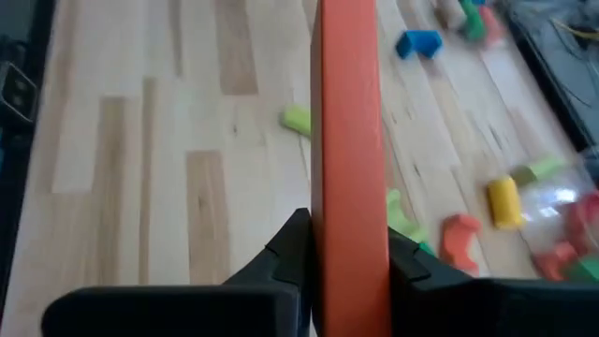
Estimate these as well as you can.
real length of the yellow cylinder: 6cm
the yellow cylinder depth estimate: 38cm
